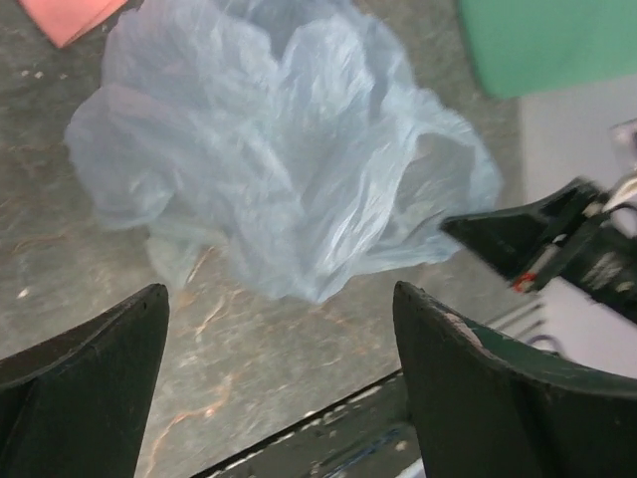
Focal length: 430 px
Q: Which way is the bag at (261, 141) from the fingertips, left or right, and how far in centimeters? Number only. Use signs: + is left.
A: +0.9
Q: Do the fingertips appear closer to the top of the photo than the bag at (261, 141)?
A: no
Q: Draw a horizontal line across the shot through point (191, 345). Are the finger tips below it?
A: no
